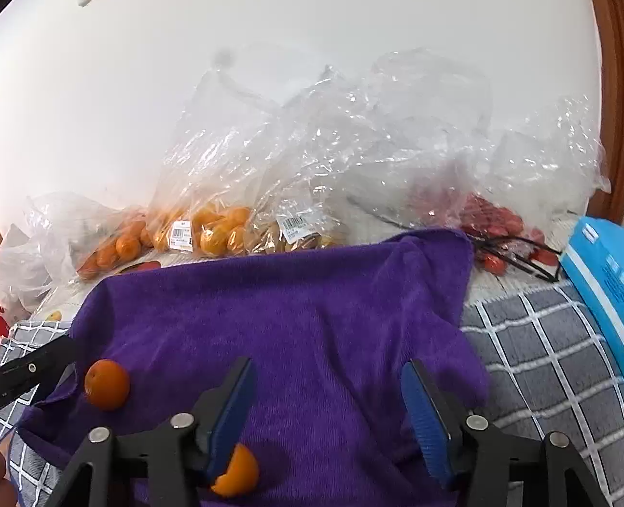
Please compute the straight-line distance between point (462, 311) and point (259, 374). (in m) Round it. Return JSON.

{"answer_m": 0.16}

Please compute the straight-line distance between point (275, 200) and point (425, 186). (in m) Round it. Return JSON.

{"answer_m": 0.15}

Please compute the straight-line distance between point (491, 223) and point (98, 366). (in m) Round it. Return JSON.

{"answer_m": 0.38}

i need the depth for point (259, 374)
(in m) Round it. Return JSON.

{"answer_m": 0.19}

Out of point (556, 178) and point (462, 311), which one is the farther away? Return JSON.

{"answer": "point (556, 178)"}

